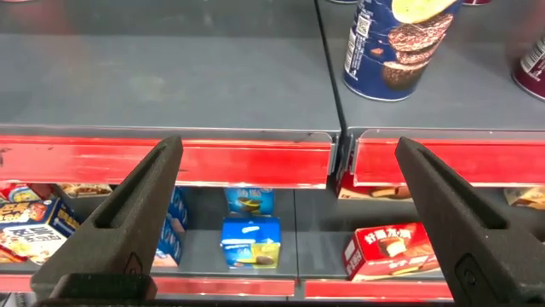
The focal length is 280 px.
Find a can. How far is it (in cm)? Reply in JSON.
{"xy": [398, 29], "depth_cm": 18.4}
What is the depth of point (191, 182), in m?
0.23
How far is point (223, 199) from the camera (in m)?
0.61
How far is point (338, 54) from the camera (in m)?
0.27
